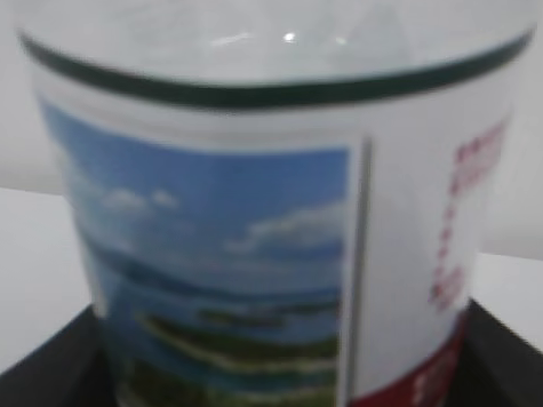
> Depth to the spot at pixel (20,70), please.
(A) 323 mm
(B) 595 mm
A
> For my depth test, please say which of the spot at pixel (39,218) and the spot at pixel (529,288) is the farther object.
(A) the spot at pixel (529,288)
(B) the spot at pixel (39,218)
B
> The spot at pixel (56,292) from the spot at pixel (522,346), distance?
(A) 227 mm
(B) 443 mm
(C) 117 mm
A
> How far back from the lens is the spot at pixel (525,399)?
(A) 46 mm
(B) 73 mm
B
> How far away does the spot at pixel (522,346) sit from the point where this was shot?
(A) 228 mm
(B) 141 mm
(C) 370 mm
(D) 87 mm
D
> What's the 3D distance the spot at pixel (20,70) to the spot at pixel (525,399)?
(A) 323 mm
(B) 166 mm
A
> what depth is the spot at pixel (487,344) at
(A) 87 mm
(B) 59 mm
A
